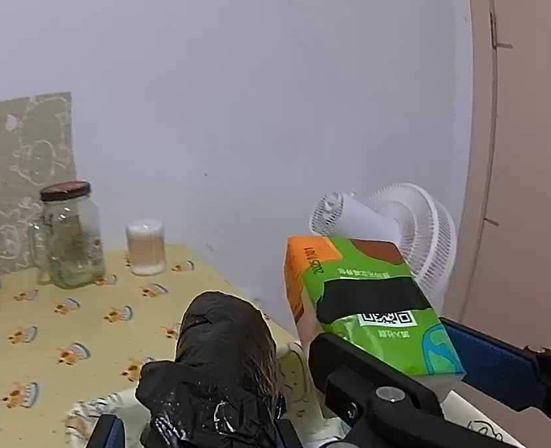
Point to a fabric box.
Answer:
(95, 408)

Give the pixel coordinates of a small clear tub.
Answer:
[146, 249]

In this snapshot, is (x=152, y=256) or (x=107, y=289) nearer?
(x=107, y=289)

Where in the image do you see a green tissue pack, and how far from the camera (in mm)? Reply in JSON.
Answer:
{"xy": [369, 315], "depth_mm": 133}

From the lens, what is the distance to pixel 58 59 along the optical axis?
1.728ft

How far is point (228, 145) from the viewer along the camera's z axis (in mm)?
727

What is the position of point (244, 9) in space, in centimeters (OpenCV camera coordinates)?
(-3.6, -39.9, 67.7)

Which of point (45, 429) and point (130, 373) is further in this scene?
point (130, 373)

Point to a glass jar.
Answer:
(70,239)

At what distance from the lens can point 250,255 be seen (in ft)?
2.65

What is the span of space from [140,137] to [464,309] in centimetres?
103.2

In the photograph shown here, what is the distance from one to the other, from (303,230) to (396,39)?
1.752 ft

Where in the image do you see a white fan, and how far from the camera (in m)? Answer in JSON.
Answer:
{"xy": [405, 229], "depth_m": 0.735}

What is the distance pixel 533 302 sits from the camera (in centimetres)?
93.7

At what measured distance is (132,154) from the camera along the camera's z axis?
631 mm

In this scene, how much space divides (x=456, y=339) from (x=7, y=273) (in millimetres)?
635

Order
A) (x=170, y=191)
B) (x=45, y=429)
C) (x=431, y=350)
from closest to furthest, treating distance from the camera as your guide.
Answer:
(x=431, y=350), (x=45, y=429), (x=170, y=191)

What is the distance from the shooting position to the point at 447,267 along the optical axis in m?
0.67

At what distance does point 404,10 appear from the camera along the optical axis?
0.89 metres

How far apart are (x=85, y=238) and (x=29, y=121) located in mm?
215

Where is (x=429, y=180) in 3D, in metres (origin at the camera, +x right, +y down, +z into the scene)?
(0.427, -0.138, 1.077)

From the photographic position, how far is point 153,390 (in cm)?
8.2
